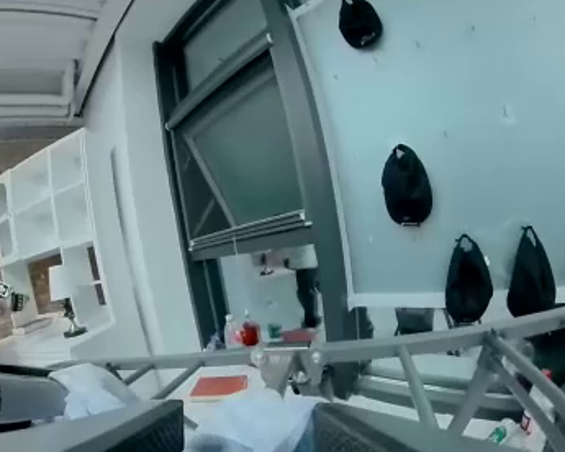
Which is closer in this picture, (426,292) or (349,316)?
(426,292)

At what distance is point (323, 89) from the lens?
94.5 centimetres

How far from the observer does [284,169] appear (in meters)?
1.195

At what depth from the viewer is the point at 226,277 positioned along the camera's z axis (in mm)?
1570

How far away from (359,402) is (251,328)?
70.1cm

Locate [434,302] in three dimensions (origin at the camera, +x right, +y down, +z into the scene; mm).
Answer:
(503, 226, 740)

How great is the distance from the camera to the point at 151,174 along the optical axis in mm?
1339

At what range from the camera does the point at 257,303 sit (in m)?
1.417

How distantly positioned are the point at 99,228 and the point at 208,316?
2.760 feet

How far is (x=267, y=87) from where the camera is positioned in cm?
114.4

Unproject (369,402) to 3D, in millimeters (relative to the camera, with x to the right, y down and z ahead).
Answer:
(354, 643, 782)

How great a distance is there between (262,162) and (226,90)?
0.413 m

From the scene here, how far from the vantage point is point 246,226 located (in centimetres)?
111.2

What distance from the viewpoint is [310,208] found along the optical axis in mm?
900

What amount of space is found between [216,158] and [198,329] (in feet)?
3.444

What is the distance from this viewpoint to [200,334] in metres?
1.357

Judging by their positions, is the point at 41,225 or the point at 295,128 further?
the point at 41,225

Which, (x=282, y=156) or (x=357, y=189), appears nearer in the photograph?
(x=357, y=189)

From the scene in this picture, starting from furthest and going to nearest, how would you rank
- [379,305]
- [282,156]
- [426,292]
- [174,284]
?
[174,284], [282,156], [379,305], [426,292]

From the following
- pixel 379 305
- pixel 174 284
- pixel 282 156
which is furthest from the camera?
pixel 174 284

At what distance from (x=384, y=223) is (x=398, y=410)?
664 millimetres

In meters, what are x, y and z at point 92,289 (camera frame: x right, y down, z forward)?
(-1.193, 0.358, 1.251)

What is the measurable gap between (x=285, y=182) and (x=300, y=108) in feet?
1.254
